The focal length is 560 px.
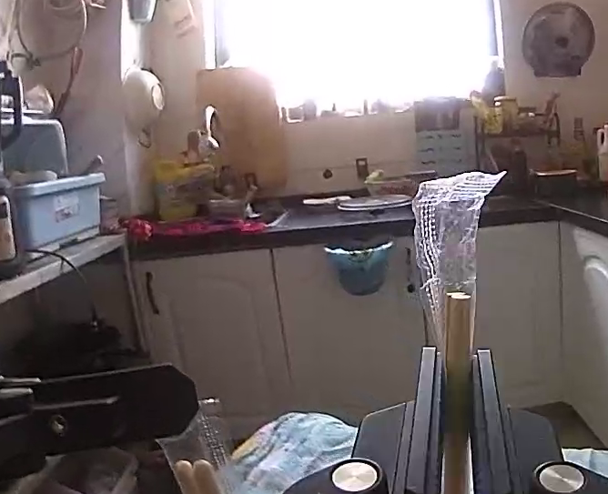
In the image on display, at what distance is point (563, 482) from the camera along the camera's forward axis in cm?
7.2

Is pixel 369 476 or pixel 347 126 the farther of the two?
pixel 347 126

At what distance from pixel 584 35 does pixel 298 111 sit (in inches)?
44.81

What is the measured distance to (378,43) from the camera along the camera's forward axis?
203.0 centimetres

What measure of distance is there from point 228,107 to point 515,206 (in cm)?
110.6

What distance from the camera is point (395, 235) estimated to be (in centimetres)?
151.0

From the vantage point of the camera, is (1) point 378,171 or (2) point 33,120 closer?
(2) point 33,120

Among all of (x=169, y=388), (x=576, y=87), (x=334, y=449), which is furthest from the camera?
(x=576, y=87)

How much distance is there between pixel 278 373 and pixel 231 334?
176mm

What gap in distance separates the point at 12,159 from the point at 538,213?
149.9cm

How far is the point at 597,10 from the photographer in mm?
1825

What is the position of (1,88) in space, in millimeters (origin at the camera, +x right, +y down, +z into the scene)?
(-668, -315, 1036)

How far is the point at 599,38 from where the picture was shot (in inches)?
72.26

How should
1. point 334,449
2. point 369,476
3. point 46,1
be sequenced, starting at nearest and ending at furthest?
1. point 369,476
2. point 334,449
3. point 46,1

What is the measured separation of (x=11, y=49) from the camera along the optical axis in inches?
60.19

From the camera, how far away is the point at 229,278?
1.587 meters

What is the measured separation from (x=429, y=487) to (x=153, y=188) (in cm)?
209.1

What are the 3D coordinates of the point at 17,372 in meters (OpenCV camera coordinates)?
(-0.793, 0.328, 1.344)

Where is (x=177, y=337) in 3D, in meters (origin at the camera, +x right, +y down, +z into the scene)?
(-0.389, 0.267, 1.639)

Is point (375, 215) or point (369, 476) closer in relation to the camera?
point (369, 476)

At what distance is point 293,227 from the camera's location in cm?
157.2

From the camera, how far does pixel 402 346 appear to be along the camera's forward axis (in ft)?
5.140

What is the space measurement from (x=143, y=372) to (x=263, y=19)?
2140 mm
